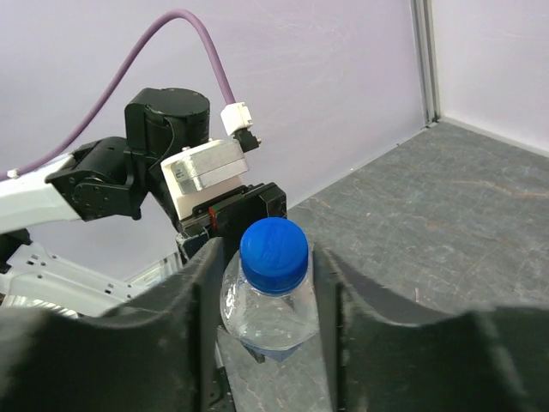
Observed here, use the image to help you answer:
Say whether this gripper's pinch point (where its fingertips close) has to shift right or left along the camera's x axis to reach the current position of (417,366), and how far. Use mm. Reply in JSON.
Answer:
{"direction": "right", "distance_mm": 21}

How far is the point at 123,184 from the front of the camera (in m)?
0.323

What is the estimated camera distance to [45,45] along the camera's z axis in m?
0.560

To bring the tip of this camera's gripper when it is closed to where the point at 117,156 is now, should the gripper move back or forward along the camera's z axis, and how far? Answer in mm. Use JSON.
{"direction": "forward", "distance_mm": 179}

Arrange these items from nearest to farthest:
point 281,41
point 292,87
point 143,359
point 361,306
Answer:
point 143,359 → point 361,306 → point 281,41 → point 292,87

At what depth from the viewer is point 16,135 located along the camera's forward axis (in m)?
0.606

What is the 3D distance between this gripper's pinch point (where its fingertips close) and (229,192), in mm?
130

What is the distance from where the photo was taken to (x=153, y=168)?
31.1 centimetres

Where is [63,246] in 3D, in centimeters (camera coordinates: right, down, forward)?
(-46.3, 8.7, 73.7)

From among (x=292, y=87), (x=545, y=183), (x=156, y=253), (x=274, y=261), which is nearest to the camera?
(x=274, y=261)

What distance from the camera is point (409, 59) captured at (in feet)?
2.655

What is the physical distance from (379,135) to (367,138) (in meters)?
0.037

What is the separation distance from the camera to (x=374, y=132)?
34.53 inches

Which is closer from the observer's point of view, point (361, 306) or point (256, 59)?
point (361, 306)

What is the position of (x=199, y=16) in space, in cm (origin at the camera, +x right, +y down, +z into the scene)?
(-13.6, -35.2, 61.6)

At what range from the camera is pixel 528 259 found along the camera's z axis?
0.494 metres

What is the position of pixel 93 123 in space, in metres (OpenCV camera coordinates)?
(-0.345, -0.161, 0.639)

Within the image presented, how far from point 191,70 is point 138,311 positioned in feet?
2.174

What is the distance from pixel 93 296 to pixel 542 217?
2.284 feet

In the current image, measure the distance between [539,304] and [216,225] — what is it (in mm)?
455

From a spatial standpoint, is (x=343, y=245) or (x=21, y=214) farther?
(x=343, y=245)

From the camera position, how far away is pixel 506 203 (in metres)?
0.583

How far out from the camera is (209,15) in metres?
0.621

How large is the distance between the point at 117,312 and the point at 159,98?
0.256 metres

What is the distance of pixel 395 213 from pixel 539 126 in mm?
323

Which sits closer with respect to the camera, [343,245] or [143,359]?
[143,359]

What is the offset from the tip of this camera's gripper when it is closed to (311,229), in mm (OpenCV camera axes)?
(85, 30, 573)
